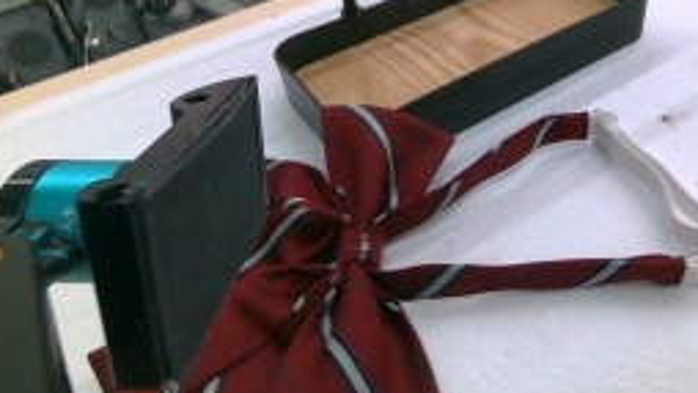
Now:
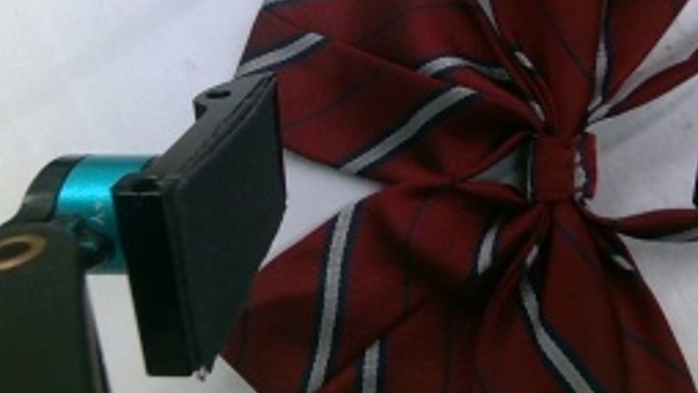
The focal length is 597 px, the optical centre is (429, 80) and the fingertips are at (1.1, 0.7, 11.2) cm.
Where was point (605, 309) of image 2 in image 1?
[378, 329]
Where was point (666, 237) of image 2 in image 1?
[420, 294]
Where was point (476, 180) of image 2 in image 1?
[304, 262]
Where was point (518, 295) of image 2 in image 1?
[318, 322]
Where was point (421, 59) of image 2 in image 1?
[283, 201]
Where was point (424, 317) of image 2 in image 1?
[257, 358]
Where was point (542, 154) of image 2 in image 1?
[344, 237]
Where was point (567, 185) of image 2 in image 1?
[357, 251]
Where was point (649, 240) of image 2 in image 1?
[412, 292]
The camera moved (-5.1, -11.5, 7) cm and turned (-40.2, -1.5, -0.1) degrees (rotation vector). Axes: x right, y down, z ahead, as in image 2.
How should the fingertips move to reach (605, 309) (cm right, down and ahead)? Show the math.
In image 1: (378, 329)
Lens distortion: small
Corrected for the turn = (378, 329) rotated by (40.2, 1.5, 0.1) degrees = (396, -109)
Disparity in y = -109 - 309 = -418 px
Pixels from centre = -109 - 80 = -189 px
Depth = (focal length * move down - pixels from centre * move ahead) / disparity = (597 * (-11.5) - (-189) * 7) / (-418) = (-6865.5 - (-1323)) / (-418) = -5542.5 / (-418) = 13.3 cm
Right of the camera = (x - centre x) * depth / focal length = (605 - 429) * 13.3 / 597 = 3.9 cm
Down from the camera = (y - centre y) * depth / focal length = (309 - 80) * 13.3 / 597 = 5.1 cm
From the fingertips = (right, down, depth) - fingertips = (3.9, 5.1, 13.3) - (1.1, 0.7, 11.2) = (2.8, 4.4, 2.1) cm
Would closing now pinch that exact spot? no
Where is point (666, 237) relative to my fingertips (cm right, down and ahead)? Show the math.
In image 1: (420, 294)
Lens distortion: small
Corrected for the turn = (420, 294) rotated by (40.2, 1.5, 0.1) degrees = (436, -143)
Disparity in y = -143 - 237 = -380 px
Pixels from centre = -143 - 80 = -223 px
Depth = (focal length * move down - pixels from centre * move ahead) / disparity = (597 * (-11.5) - (-223) * 7) / (-380) = (-6865.5 - (-1561)) / (-380) = -5304.5 / (-380) = 14.0 cm
Right of the camera = (x - centre x) * depth / focal length = (666 - 429) * 14.0 / 597 = 5.6 cm
Down from the camera = (y - centre y) * depth / focal length = (237 - 80) * 14.0 / 597 = 3.7 cm
From the fingertips = (right, down, depth) - fingertips = (5.6, 3.7, 14.0) - (1.1, 0.7, 11.2) = (4.5, 3.0, 2.8) cm
Would closing now pinch that exact spot? no
